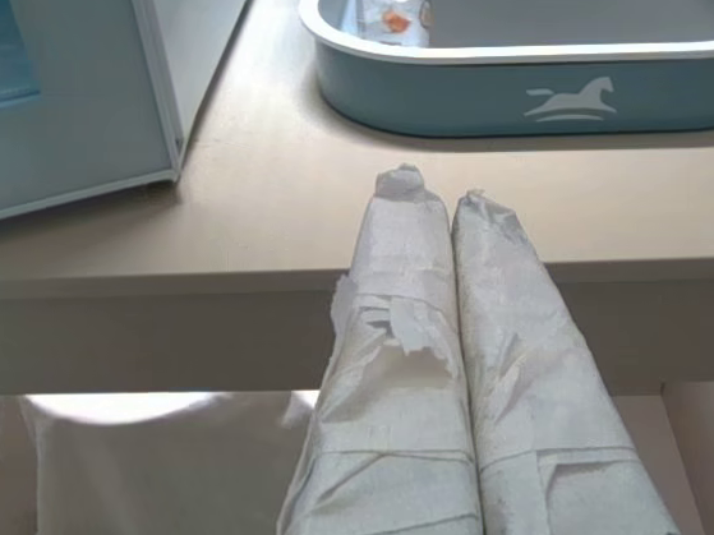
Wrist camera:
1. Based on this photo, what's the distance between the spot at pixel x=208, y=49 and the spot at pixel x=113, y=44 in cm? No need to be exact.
~16 centimeters
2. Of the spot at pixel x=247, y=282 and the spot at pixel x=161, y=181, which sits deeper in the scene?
the spot at pixel x=161, y=181
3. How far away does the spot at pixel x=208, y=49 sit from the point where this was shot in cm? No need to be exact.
~59 centimeters
